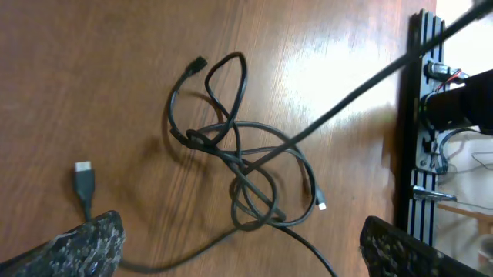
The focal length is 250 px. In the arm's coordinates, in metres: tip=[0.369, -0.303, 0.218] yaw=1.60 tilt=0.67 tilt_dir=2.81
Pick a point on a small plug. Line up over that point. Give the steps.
Small plug: at (85, 181)
Spot straight below the gripper: (195, 194)
Error right in the image ≈ -0.122 m
Error up in the image ≈ 0.016 m
Image right, in the arm's axes = (cos(yaw), sin(yaw)) = (cos(1.60), sin(1.60)) = (-0.029, 1.000)
Image up, in the arm's axes = (-sin(yaw), cos(yaw)) = (-1.000, -0.029)
Move = error right × image right + error up × image up = -0.122 × (-0.029, 1.000) + 0.016 × (-1.000, -0.029) = (-0.012, -0.122) m
Goal = tip + move = (0.369, -0.303) + (-0.012, -0.122) = (0.357, -0.425) m
Distance to move = √((-0.012)² + (-0.122)²) = 0.123 m
Lined up before the move (within 0.02 m)? 0.123 ≥ 0.02, so no
